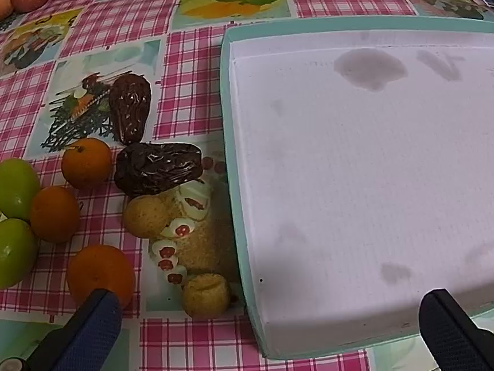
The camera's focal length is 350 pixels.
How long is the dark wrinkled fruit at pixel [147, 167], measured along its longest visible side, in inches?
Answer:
2.1 in.
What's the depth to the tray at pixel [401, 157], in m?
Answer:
0.221 m.
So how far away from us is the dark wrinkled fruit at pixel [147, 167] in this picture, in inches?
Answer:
7.7 in.
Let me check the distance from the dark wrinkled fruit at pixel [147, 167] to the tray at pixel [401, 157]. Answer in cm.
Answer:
16.1 cm.
